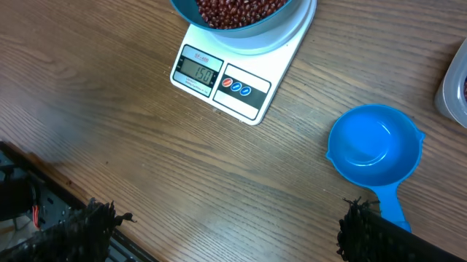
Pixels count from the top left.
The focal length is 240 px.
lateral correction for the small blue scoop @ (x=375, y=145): right
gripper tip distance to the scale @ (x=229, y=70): 25.7 centimetres
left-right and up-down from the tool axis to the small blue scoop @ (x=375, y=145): right 17.3 centimetres, down 6.4 centimetres
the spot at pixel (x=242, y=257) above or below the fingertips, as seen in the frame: below
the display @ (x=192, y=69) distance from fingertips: 28.4 centimetres
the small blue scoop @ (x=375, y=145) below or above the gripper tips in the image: above
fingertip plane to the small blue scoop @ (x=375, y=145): 18.0 centimetres
